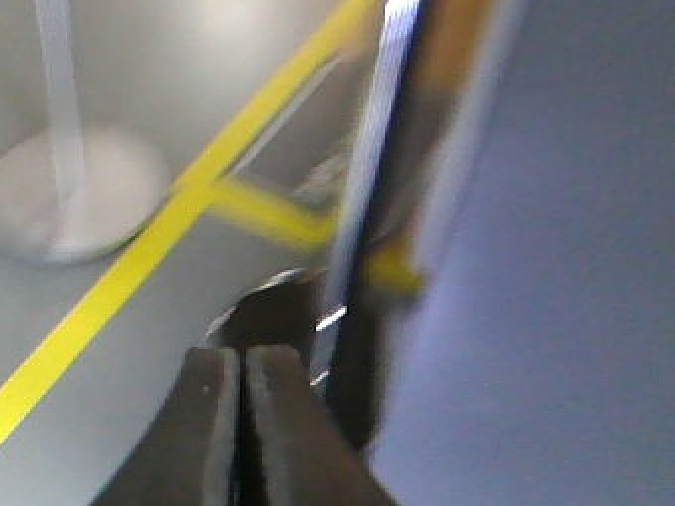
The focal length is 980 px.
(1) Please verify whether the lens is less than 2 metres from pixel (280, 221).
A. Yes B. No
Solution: A
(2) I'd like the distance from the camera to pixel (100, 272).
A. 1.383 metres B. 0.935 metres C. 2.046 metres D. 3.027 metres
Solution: A
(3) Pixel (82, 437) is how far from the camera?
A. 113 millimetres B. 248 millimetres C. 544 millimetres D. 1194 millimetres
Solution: D
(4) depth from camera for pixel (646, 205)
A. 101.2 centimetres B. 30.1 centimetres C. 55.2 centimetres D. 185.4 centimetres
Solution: C
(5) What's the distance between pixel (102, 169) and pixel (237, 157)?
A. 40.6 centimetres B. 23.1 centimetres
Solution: B
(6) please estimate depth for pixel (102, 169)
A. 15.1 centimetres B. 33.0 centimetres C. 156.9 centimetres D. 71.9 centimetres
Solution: C
